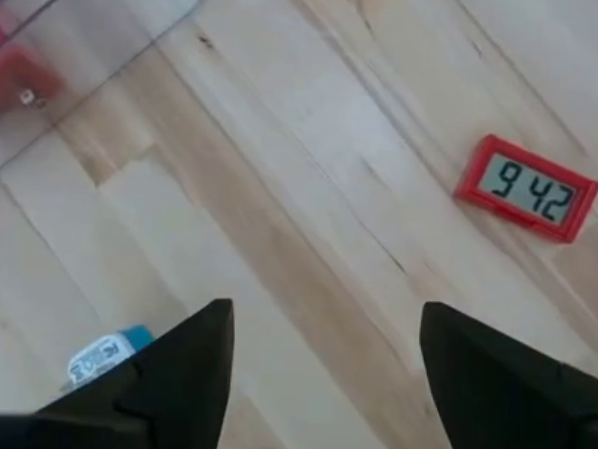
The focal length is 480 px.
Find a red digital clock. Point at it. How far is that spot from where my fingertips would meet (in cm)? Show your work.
Where the fingertips would meet: at (330, 321), depth ≈ 10.9 cm
Red digital clock: at (530, 191), depth ≈ 25.2 cm
Forward = object depth − fingertip depth = 25.2 − 10.9 = 14.3 cm
Right of the fingertips ≈ 12.0 cm
Down from the fingertips ≈ -4.4 cm
Straight-line distance = √(forward² + right² + down²) = √(14.3² + 12.0² + (-4.4)²) = 19.2 cm
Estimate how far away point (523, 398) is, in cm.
6.8
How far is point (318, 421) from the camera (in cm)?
26.6
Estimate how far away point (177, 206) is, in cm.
27.7
